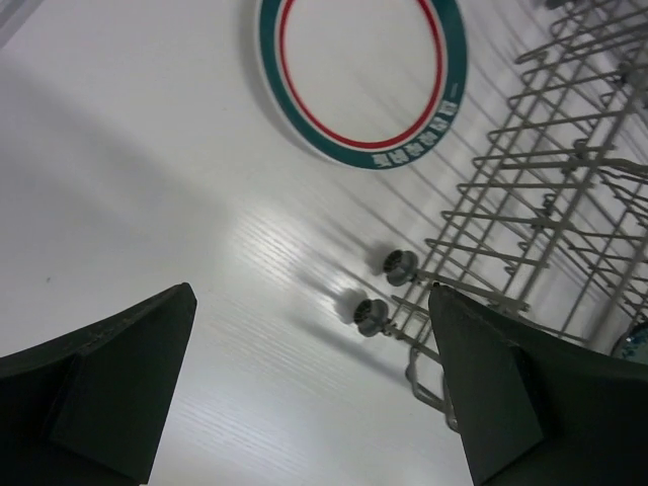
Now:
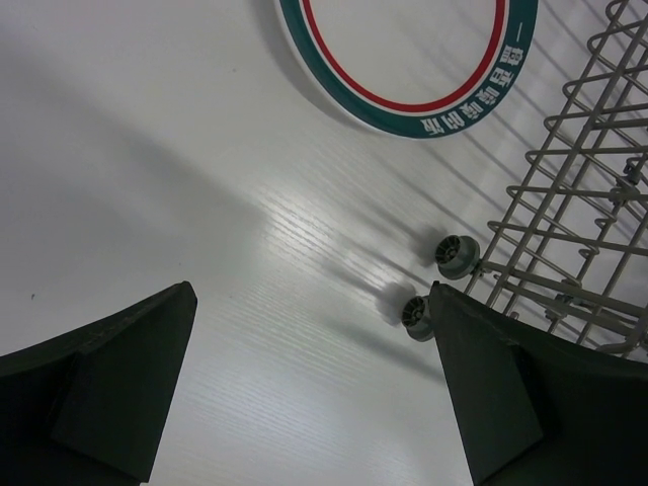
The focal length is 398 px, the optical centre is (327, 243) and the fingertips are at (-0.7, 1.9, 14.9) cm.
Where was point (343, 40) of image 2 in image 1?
[310, 87]
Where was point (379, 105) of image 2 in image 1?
[337, 141]
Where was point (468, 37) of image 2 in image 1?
[413, 92]
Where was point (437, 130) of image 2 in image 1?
[385, 163]
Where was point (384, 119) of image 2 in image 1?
[341, 153]
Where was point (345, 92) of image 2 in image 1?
[310, 130]
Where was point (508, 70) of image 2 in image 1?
[445, 119]
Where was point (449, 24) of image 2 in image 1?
[398, 81]
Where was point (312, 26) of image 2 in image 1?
[286, 73]
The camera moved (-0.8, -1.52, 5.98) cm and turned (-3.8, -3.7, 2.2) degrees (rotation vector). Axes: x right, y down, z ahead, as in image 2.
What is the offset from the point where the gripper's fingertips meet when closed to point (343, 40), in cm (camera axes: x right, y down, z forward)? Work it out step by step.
Same point in image 1: (310, 87)
Lens distortion: small, but there's too little parallax to triangulate reliably
Estimated depth ~ 26.0 cm
Right of the camera = (x - centre x) * depth / focal length = (343 - 327) * 26.0 / 398 = 1.0 cm
Down from the camera = (y - centre y) * depth / focal length = (40 - 243) * 26.0 / 398 = -13.3 cm
From the fingertips = (right, down, depth) - fingertips = (1.0, -13.3, 26.0) - (-0.7, 1.9, 14.9) = (1.7, -15.2, 11.1) cm
Between the fingers? no
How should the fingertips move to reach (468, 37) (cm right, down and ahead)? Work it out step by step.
Same point in image 1: (413, 92)
Lens distortion: small, but there's too little parallax to triangulate reliably
Estimated depth ~ 29.1 cm
Right of the camera ~ 10.4 cm
Down from the camera ~ -15.2 cm
From the fingertips = (right, down, depth) - fingertips = (10.4, -15.2, 29.1) - (-0.7, 1.9, 14.9) = (11.1, -17.1, 14.2) cm
Between the fingers? no
